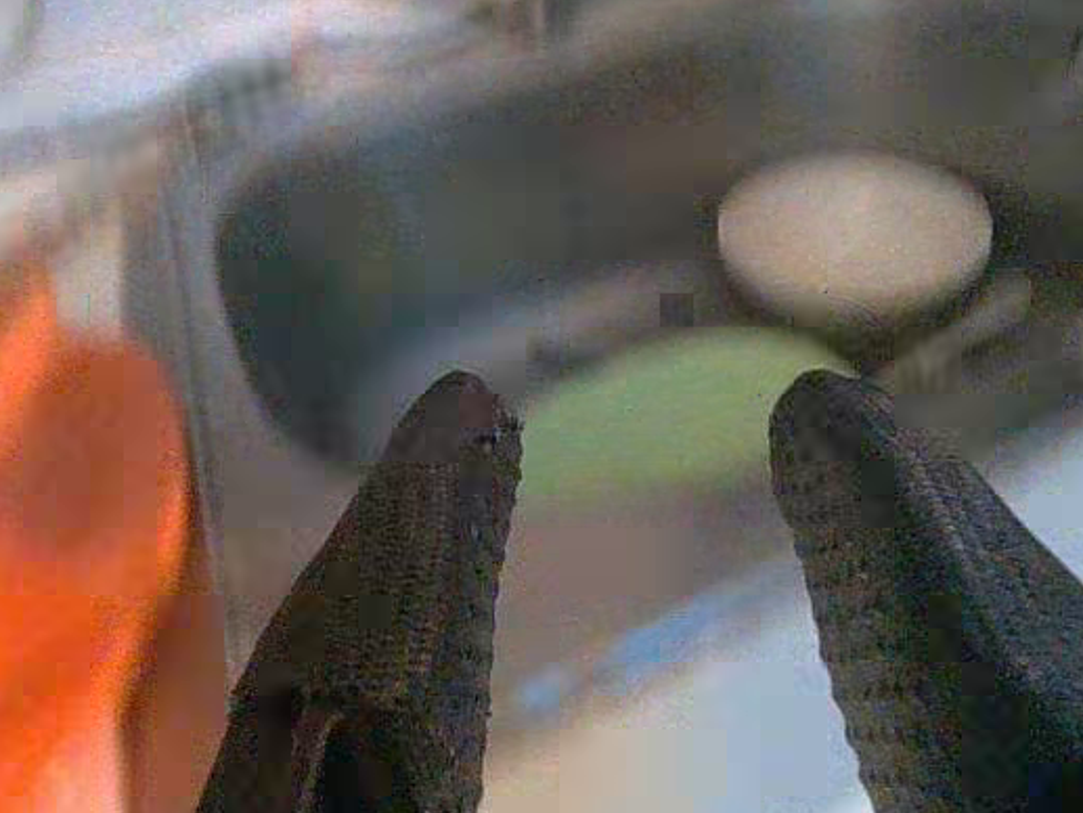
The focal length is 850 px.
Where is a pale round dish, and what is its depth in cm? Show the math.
Location: (855, 233)
Endpoints: (719, 242), (991, 242)
Span in pixels = 991 - 719 = 272 px
Real span ≈ 16.7 cm
Distance from the camera = focal length * real span / span in pixels = 850 * 16.7 / 272 = 52.2 cm
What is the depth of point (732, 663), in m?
0.154
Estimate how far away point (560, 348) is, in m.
0.547
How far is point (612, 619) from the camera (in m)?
0.164
